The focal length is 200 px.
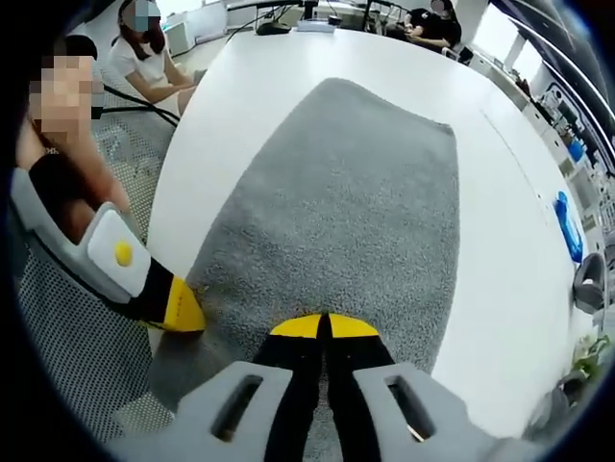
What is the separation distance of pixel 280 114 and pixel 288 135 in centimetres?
4.1

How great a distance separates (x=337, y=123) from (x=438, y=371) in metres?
0.240

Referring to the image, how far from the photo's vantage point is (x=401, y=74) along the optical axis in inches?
11.26

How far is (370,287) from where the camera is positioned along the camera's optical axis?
0.123m

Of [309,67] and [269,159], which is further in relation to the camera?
[309,67]

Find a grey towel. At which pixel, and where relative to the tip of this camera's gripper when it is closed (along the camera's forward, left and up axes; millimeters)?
(346, 212), offset (18, -8, 64)

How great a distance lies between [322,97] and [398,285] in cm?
21.3

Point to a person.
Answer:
[144, 48]

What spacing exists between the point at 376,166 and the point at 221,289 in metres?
0.152

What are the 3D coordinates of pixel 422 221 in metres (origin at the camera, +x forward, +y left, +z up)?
(0.146, -0.081, 0.001)

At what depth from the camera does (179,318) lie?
2.99 inches

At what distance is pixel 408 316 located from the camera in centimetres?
11.5

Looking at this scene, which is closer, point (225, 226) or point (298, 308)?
point (298, 308)

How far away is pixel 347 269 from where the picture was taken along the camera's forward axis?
0.128 meters

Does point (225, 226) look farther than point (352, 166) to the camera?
No

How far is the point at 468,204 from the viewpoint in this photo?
0.563 ft

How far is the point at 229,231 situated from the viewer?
0.136 m

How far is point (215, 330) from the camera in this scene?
0.343 feet

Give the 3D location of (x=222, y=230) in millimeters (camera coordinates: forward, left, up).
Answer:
(137, 71, -5)

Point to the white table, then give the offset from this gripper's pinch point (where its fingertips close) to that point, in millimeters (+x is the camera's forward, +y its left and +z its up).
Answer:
[288, 58], offset (144, 66, 352)
